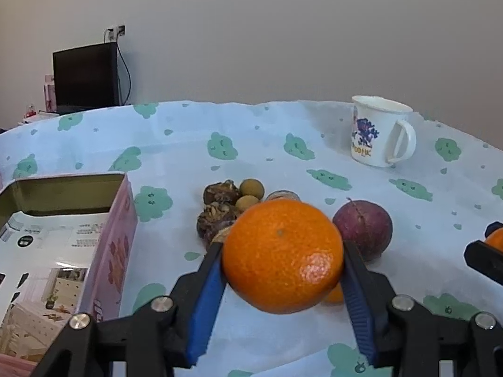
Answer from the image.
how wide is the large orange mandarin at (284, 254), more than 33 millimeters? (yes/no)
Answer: yes
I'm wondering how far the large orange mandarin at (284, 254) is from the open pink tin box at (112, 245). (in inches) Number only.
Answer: 5.7
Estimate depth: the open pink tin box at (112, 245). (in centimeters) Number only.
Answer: 17.2
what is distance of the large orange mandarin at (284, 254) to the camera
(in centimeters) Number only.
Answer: 9.5
